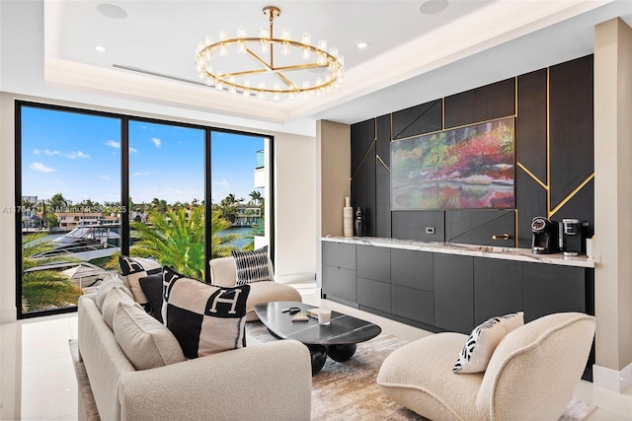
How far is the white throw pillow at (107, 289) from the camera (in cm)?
263.9
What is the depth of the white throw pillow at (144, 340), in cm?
163.5
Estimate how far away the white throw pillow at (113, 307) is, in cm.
219.8
